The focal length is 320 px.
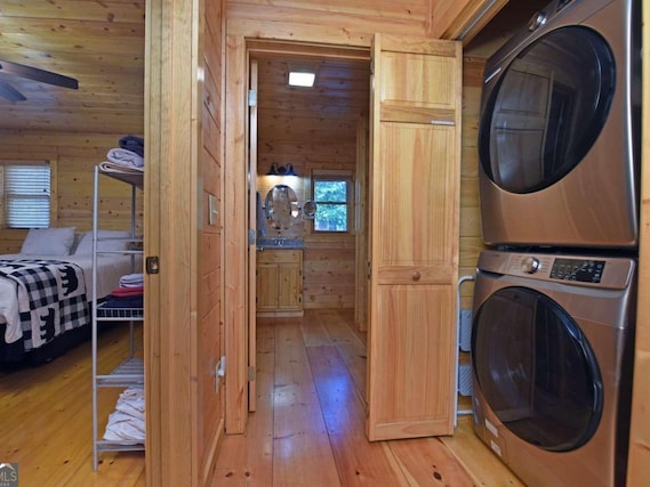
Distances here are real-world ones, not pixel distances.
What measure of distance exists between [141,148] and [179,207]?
612mm

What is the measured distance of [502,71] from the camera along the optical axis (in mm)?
1434

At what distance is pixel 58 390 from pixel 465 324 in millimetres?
2542

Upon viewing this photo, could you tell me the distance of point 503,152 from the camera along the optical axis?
1.41 m

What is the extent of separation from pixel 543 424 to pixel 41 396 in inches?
105

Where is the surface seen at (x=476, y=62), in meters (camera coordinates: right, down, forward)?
(0.83, -0.99, 1.76)

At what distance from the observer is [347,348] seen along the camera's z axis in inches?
117

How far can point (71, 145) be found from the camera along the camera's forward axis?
14.1 ft

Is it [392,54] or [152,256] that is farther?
[392,54]

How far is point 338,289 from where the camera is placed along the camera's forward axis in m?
4.72

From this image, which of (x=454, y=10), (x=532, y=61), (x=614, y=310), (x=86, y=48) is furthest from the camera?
(x=86, y=48)

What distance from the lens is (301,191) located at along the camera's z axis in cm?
462

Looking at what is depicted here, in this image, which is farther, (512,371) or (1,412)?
(1,412)

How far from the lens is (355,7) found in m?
1.66

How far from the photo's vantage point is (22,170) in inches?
169

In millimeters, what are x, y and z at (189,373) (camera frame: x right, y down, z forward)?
(-476, 454, 1076)

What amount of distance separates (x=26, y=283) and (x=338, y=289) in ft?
11.5

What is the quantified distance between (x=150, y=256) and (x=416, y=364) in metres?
1.33

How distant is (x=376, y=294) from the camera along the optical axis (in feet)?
5.16

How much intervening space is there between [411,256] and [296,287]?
2750 millimetres

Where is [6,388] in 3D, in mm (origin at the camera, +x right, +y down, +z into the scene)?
(-2091, 951, 1966)

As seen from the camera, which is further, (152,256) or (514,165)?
(514,165)

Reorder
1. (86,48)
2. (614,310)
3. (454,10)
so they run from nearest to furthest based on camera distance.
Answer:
(614,310) < (454,10) < (86,48)
